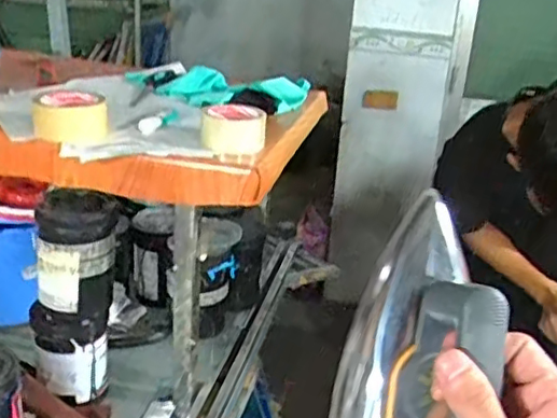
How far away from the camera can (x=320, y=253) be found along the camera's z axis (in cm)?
271.7

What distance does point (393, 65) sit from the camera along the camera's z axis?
2179 millimetres

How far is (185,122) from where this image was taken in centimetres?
101.1

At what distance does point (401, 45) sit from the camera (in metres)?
2.16

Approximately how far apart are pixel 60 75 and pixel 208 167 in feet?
1.89

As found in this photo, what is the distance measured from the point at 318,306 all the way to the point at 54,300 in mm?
1902

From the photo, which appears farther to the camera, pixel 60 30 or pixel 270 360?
pixel 270 360

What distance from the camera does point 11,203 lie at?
3.637 ft

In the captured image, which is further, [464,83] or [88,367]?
[464,83]

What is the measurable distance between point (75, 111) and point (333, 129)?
1.84 meters

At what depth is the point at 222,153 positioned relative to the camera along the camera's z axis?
0.92 m

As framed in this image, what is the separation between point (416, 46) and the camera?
2144 millimetres

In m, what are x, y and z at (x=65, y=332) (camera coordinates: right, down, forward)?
(-0.305, 0.177, 0.977)

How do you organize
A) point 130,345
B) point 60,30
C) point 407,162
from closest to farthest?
point 130,345 < point 60,30 < point 407,162

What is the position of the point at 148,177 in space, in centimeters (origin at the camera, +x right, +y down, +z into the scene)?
(-17.2, -4.2, 89.6)

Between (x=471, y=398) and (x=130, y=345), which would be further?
(x=130, y=345)

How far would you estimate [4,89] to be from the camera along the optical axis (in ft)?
3.63

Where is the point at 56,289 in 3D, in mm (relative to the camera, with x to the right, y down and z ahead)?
(-308, 112, 951)

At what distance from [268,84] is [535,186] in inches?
18.65

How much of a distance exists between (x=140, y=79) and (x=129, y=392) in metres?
0.56

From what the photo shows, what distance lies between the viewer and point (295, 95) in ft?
3.81

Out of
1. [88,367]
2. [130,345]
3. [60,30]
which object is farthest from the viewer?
[60,30]

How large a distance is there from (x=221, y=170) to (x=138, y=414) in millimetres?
452
